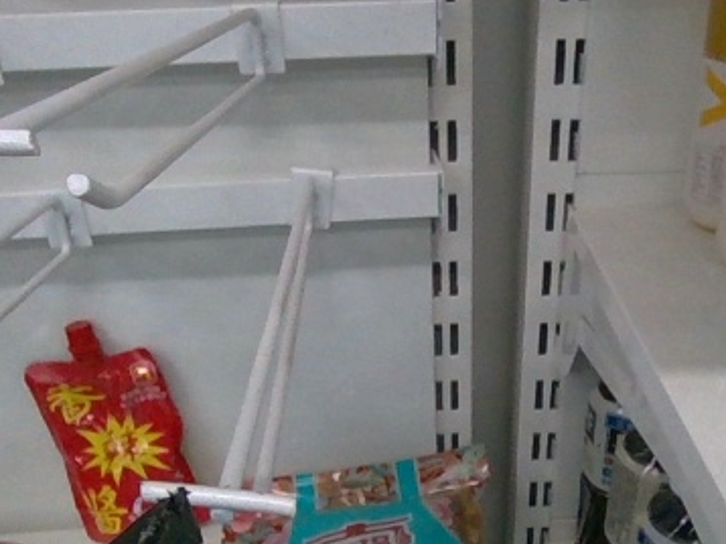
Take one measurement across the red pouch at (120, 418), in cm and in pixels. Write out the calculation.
True size ~ 8.4 cm
Edge pixels: (57, 444), (170, 398)
Apparent size = sqrt((170 - 57)**2 + (444 - 398)**2) = 122 px
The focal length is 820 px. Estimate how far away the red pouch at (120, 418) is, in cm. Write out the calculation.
Distance from the camera = focal length * true size / apparent size = 820 * 8.4 / 122 = 56.5 cm
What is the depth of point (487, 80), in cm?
51.3
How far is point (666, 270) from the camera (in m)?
0.459
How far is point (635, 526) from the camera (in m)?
0.478
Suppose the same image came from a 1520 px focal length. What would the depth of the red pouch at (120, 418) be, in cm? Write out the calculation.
Distance from the camera = focal length * true size / apparent size = 1520 * 8.4 / 122 = 104.7 cm
